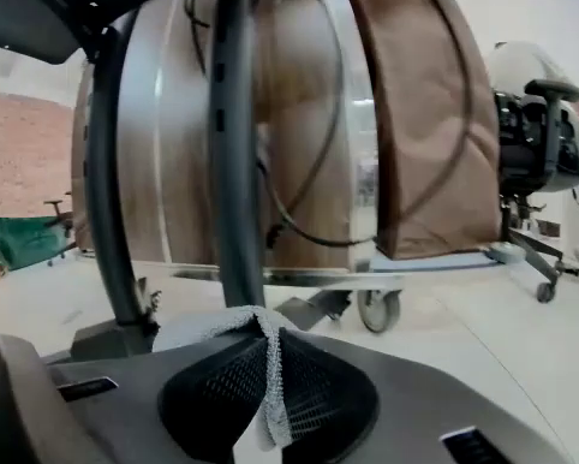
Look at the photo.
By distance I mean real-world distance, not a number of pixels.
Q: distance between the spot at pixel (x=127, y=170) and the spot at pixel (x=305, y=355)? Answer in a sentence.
Measured point to point, the spot at pixel (x=127, y=170) and the spot at pixel (x=305, y=355) are 53.4 centimeters apart.

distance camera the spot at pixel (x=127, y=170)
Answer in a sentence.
The distance between the lens and the spot at pixel (x=127, y=170) is 34.4 centimeters.

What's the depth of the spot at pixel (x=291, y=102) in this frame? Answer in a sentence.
The distance from the camera to the spot at pixel (x=291, y=102) is 24.3 centimeters.

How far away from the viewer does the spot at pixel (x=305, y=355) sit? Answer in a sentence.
Along the camera's viewing axis, the spot at pixel (x=305, y=355) is 7.8 centimeters out.

